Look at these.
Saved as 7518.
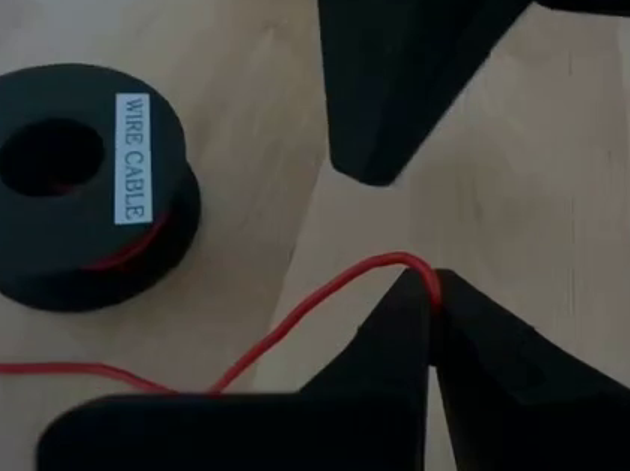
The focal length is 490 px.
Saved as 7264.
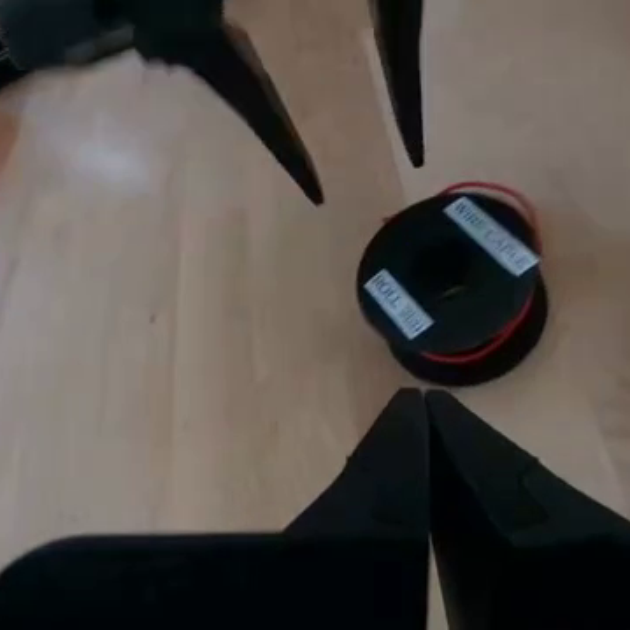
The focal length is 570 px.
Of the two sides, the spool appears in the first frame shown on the left.
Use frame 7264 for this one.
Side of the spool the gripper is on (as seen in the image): left
